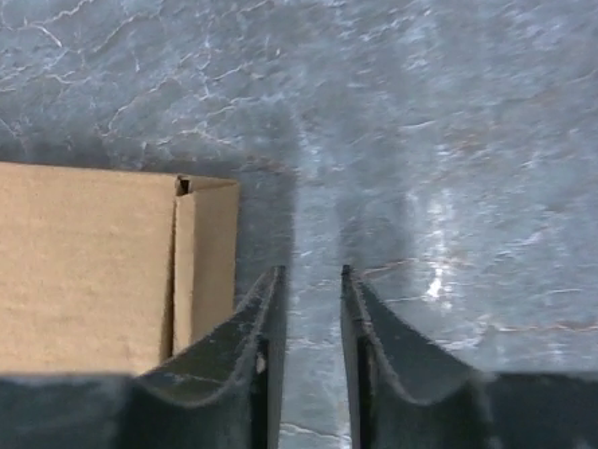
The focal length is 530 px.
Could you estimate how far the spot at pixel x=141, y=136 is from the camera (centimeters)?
19.7 centimeters
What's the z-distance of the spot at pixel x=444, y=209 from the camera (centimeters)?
18.5 centimeters
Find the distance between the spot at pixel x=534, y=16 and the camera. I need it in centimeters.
17.2 centimeters
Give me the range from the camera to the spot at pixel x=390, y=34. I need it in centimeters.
18.0 centimeters
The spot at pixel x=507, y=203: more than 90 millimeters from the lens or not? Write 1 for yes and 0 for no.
1
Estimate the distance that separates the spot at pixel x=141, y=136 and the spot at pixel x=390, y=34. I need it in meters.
0.098 meters
